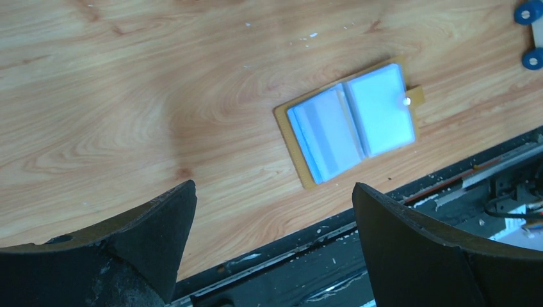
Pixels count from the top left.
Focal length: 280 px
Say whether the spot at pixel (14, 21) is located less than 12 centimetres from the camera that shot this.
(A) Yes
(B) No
B

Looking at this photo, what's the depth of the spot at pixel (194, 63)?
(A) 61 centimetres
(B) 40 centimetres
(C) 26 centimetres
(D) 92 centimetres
C

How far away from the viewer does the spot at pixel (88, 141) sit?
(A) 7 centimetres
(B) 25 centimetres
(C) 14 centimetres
B

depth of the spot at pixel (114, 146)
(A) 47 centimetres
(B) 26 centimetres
B

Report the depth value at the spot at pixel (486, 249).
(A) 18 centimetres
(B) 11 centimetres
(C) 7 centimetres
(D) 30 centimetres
C

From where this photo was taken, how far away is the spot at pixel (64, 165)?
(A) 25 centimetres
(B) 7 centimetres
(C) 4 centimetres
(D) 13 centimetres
A

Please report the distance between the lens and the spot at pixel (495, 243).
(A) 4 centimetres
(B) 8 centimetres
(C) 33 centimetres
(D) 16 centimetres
B

